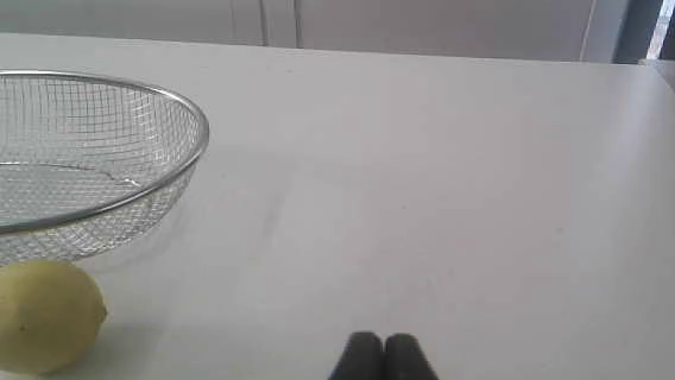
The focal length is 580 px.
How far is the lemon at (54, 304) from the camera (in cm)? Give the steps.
True span ~ 5.6 cm
Opposite edges: (54, 260), (54, 371)
Span in the image = 371 - 260 = 111 px
Depth = focal length * true span / span in the image = 580 * 5.6 / 111 = 29.3 cm
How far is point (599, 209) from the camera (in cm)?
45.5
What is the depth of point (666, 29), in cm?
99.3
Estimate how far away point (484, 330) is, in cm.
34.7
